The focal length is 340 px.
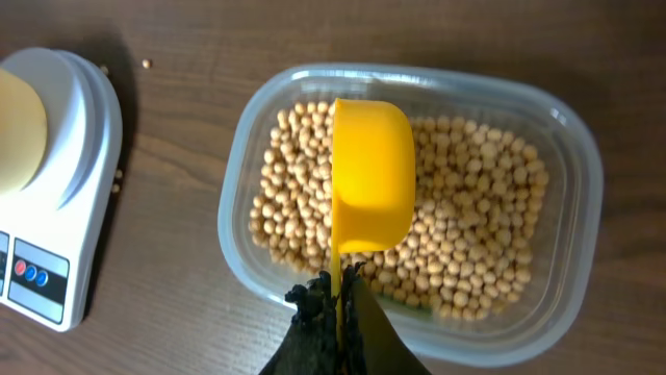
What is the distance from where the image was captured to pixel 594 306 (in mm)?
181

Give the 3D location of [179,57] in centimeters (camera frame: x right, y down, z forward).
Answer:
(-12.4, -10.6, 27.8)

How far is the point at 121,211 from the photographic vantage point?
0.915ft

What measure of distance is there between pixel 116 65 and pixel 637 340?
16.36 inches

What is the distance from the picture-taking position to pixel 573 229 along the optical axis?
0.13 m

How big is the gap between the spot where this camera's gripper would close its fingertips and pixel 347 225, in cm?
2.5

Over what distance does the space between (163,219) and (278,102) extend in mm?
156

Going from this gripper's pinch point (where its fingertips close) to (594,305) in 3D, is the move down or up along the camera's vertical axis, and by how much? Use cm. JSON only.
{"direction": "down", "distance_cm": 3.0}

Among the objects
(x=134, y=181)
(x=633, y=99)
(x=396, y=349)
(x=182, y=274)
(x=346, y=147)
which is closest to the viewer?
(x=396, y=349)

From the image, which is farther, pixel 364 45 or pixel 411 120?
pixel 364 45

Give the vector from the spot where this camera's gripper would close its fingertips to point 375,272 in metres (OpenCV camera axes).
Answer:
(0.023, 0.010, 0.078)

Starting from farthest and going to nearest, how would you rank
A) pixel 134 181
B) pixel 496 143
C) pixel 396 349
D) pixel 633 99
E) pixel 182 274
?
pixel 134 181, pixel 182 274, pixel 633 99, pixel 496 143, pixel 396 349

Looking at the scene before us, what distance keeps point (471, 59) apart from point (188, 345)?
0.28m

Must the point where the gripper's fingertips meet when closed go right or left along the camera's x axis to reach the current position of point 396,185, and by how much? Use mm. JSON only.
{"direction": "right", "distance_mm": 21}

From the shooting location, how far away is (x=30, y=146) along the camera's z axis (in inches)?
9.52

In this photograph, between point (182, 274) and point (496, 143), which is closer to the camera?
point (496, 143)

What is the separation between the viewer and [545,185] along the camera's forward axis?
0.490 ft

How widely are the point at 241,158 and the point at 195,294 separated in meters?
0.14

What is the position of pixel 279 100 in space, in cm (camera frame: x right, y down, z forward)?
(-2.6, -4.3, 17.3)

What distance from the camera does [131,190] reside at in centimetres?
27.8

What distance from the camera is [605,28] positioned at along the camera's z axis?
19.3cm

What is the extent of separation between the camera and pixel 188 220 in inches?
10.21

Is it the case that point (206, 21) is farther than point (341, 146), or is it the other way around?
point (206, 21)

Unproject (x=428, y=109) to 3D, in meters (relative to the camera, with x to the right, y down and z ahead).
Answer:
(0.048, -0.037, 0.165)

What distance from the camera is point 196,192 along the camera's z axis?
26.0 cm

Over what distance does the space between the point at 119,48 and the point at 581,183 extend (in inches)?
13.89

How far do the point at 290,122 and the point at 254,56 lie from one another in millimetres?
106
